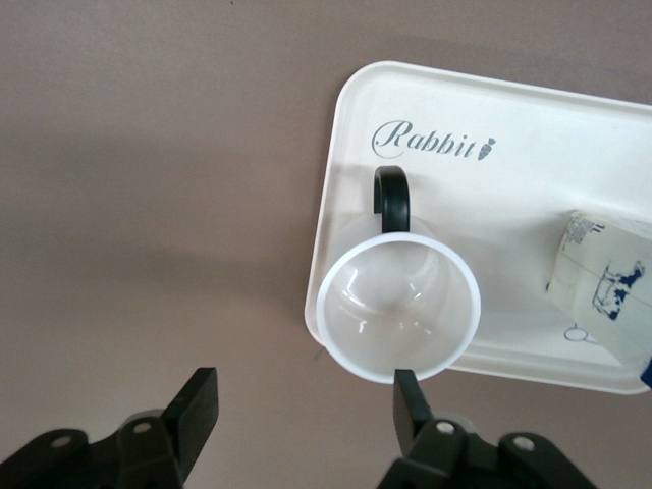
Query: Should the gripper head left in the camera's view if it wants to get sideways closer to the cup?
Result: No.
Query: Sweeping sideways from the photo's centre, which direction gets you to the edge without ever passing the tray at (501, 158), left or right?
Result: Left.
